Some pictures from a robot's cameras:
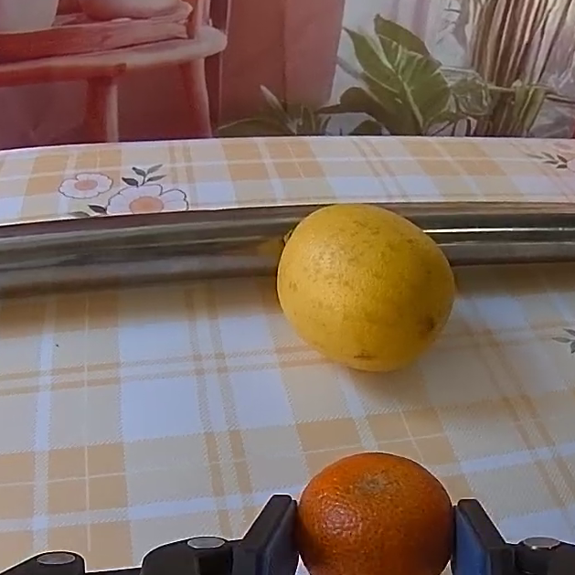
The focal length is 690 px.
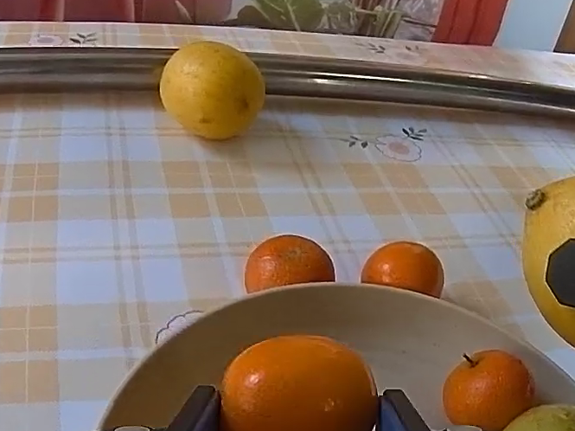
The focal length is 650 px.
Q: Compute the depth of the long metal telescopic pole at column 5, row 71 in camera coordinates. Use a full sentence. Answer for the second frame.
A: The distance from the camera to the long metal telescopic pole at column 5, row 71 is 14.1 inches.
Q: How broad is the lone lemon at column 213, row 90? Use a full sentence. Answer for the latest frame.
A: A gripper closing on the lone lemon at column 213, row 90 needs an opening of about 2.4 inches.
